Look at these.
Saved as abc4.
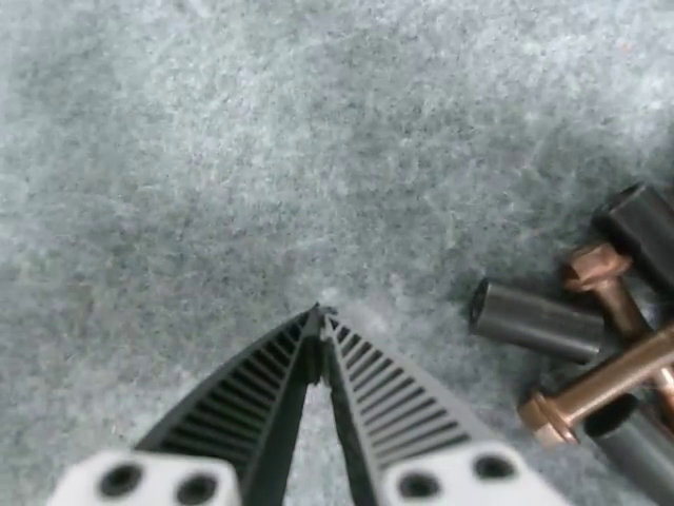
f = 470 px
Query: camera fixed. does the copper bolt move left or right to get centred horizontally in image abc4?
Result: Left.
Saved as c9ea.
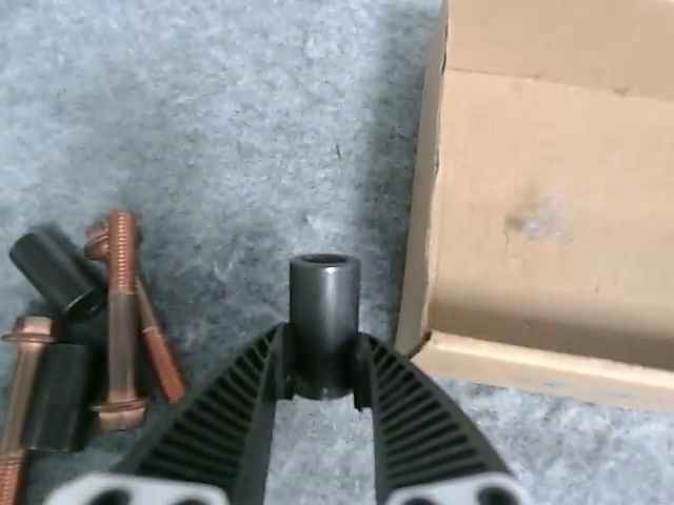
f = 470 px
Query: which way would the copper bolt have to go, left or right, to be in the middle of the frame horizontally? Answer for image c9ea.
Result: Right.
